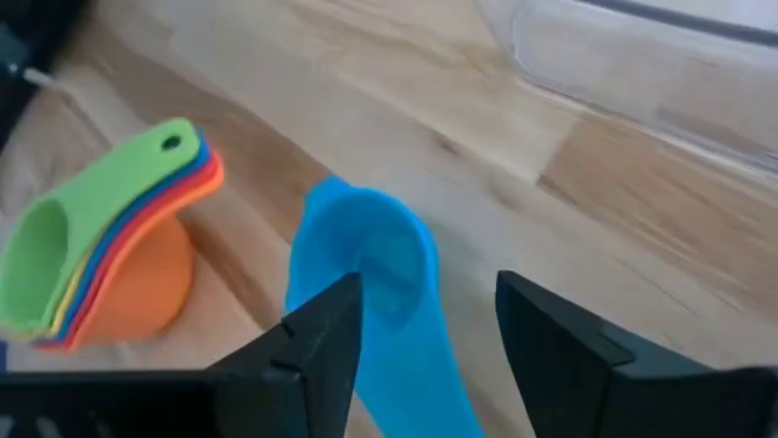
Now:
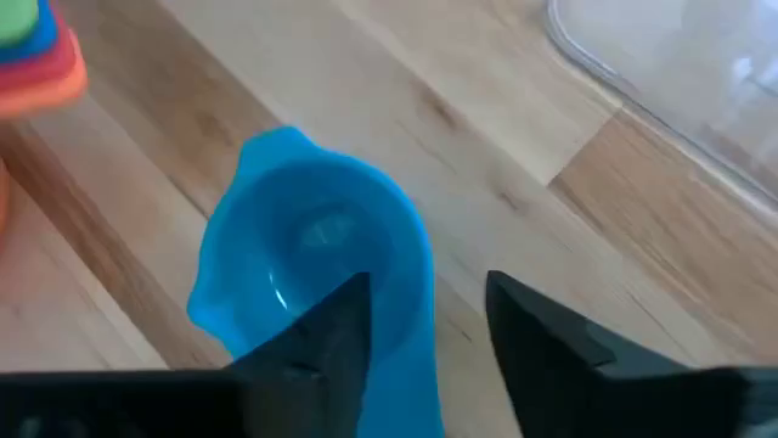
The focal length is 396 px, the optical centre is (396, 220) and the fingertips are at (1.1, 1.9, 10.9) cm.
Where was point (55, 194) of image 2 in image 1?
[215, 252]
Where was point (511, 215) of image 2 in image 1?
[512, 214]
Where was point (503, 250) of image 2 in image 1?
[510, 242]
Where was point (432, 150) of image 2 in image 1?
[443, 176]
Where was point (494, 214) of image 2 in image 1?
[498, 216]
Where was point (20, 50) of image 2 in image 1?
[189, 168]
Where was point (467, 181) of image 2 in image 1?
[473, 194]
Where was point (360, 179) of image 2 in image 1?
[380, 205]
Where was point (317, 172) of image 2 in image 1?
[353, 203]
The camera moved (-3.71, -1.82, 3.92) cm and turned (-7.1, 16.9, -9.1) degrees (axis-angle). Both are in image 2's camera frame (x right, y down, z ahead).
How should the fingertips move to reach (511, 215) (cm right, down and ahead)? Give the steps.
In image 1: (512, 214)
Lens distortion: small
Without the rotation = (512, 214) rotated by (7.1, -16.9, 9.1) degrees = (396, 174)
Disparity in x = 396 - 511 = -115 px
Pixels from centre = 396 - 396 = 0 px
Depth = (focal length * move right - pixels from centre * move ahead) / disparity = (396 * (-3.71) - 0 * 3.92) / (-115) = (-1469.16 - 0) / (-115) = -1469.16 / (-115) = 12.8 cm
Right of the camera = (x - centre x) * depth / focal length = (511 - 396) * 12.8 / 396 = 3.7 cm
Down from the camera = (y - centre y) * depth / focal length = (215 - 220) * 12.8 / 396 = -0.2 cm
From the fingertips = (right, down, depth) - fingertips = (3.7, -0.2, 12.8) - (1.1, 1.9, 10.9) = (2.6, -2.1, 1.9) cm
If I closed now, would that point be between the fingertips? no
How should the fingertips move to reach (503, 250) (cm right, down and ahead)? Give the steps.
In image 1: (510, 242)
Lens distortion: small
Without the rotation = (510, 242) rotated by (7.1, -16.9, 9.1) degrees = (390, 201)
Disparity in x = 390 - 503 = -113 px
Pixels from centre = 390 - 396 = -6 px
Depth = (focal length * move right - pixels from centre * move ahead) / disparity = (396 * (-3.71) - (-6) * 3.92) / (-113) = (-1469.16 - (-23.52)) / (-113) = -1445.64 / (-113) = 12.8 cm
Right of the camera = (x - centre x) * depth / focal length = (503 - 396) * 12.8 / 396 = 3.5 cm
Down from the camera = (y - centre y) * depth / focal length = (250 - 220) * 12.8 / 396 = 1.0 cm
From the fingertips = (right, down, depth) - fingertips = (3.5, 1.0, 12.8) - (1.1, 1.9, 10.9) = (2.4, -0.9, 1.9) cm
If I closed now, would that point be between the fingertips? no
